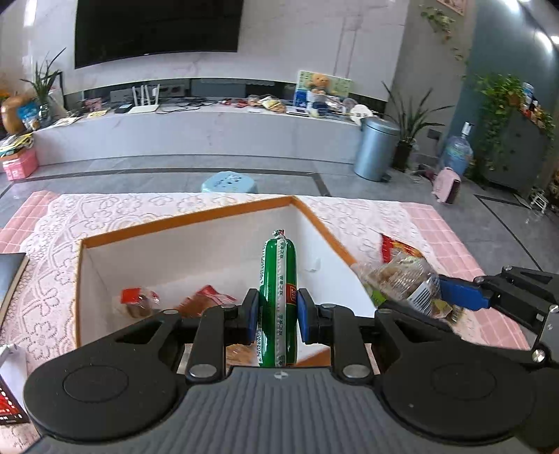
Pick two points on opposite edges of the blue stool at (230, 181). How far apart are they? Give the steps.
True span ≈ 21.5 cm
Endpoints: (205, 181), (255, 182)
Apparent span = √((255 − 205)² + (182 − 181)²) = 50 px
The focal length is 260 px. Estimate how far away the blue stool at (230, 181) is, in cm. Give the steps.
Depth = focal length × true span / apparent span = 260 × 21.5 / 50 = 111.8 cm
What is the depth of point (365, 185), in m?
1.570
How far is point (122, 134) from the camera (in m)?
1.387
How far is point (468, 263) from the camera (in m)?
0.483
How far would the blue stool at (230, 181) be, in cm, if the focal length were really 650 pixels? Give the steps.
Depth = focal length × true span / apparent span = 650 × 21.5 / 50 = 279.5 cm
